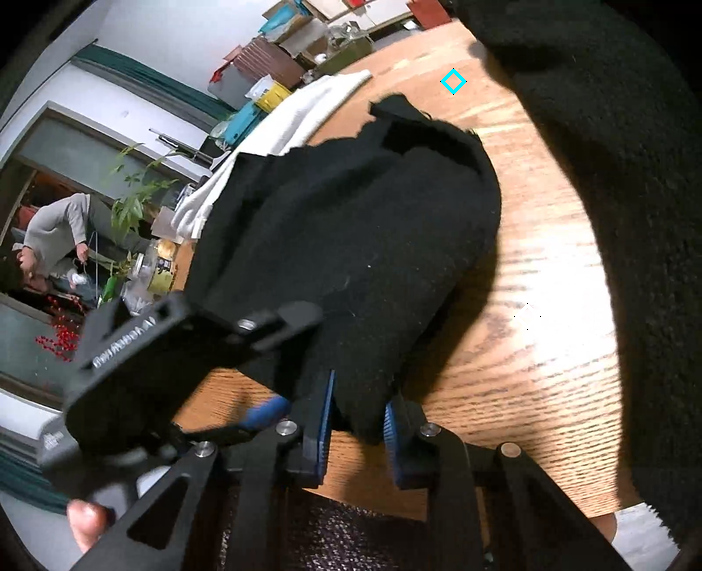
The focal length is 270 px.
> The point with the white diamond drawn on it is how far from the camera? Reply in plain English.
I'd say 4.6 inches.
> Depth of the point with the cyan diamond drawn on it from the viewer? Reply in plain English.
7.9 inches from the camera.
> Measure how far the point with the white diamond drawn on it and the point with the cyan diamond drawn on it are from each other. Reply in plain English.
About 10.3 inches.
